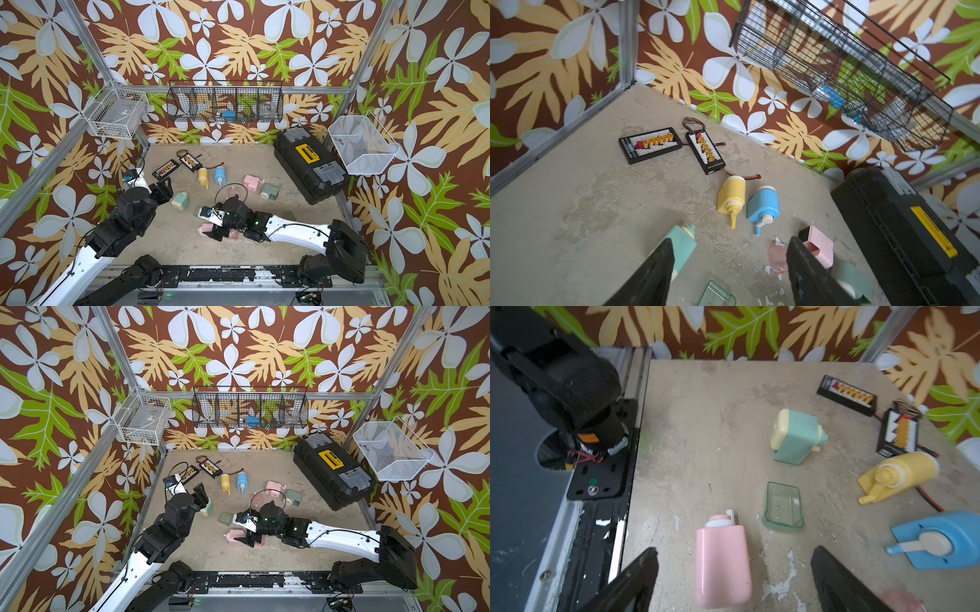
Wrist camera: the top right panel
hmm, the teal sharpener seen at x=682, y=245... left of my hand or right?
left

